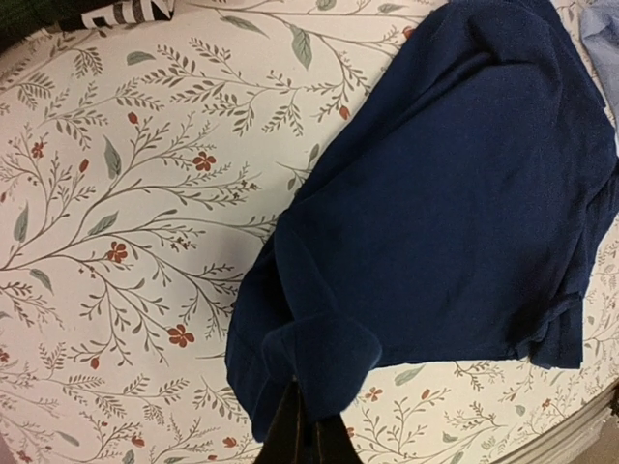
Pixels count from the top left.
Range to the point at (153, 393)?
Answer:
22 centimeters
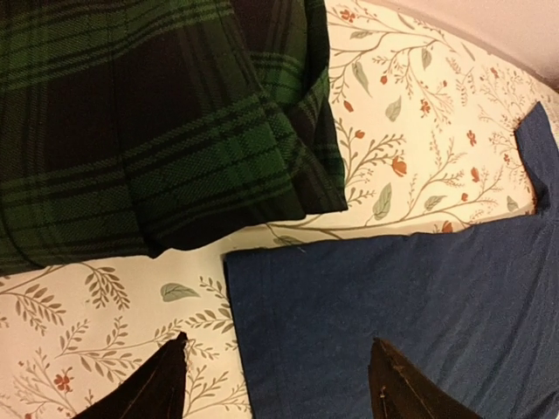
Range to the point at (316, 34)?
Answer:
15 centimeters
